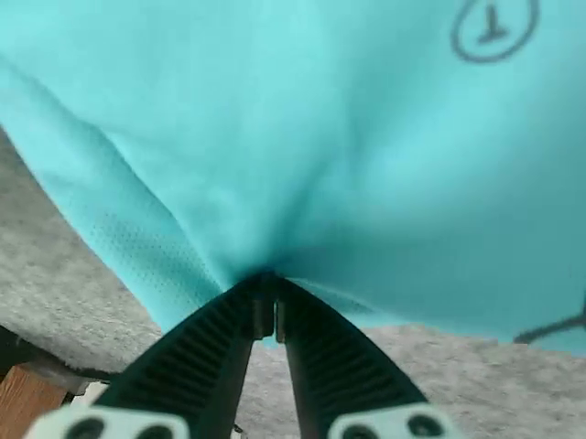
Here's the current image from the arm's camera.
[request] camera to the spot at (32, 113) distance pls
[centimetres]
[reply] Its depth is about 10.8 centimetres.
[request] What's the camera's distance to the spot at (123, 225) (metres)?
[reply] The depth is 0.127 metres.
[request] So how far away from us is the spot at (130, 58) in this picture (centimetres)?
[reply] 8.9 centimetres.
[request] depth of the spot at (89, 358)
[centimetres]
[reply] Its depth is about 22.6 centimetres.
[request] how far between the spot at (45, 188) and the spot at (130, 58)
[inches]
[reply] The distance is about 2.4 inches.
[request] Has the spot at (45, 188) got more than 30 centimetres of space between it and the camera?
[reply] No
